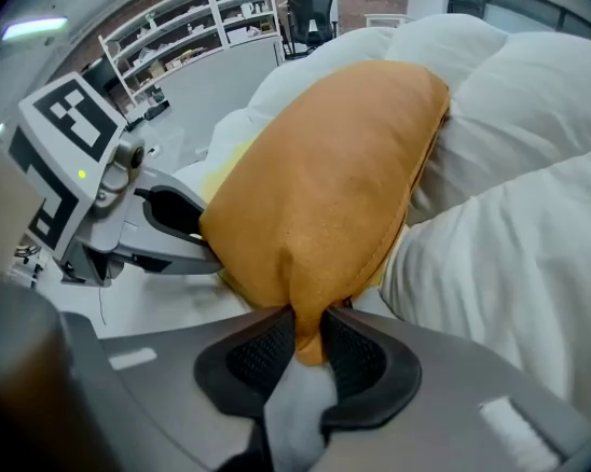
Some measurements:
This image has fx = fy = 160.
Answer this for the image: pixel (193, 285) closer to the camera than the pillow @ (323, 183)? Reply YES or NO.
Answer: NO.
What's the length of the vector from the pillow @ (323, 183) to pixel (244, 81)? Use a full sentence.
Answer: In the real scene, the pillow @ (323, 183) and pixel (244, 81) are separated by 69.3 centimetres, point to point.
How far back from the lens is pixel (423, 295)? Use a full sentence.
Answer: Measured from the camera, pixel (423, 295) is 9.6 centimetres away.
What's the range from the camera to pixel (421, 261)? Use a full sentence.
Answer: The range from the camera to pixel (421, 261) is 11.8 centimetres.
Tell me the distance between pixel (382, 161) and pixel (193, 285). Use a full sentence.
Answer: A string stretched from pixel (382, 161) to pixel (193, 285) would measure 21.6 centimetres.
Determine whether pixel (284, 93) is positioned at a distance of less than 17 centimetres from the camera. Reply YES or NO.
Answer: NO.
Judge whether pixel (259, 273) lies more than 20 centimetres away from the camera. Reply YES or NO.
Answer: NO.
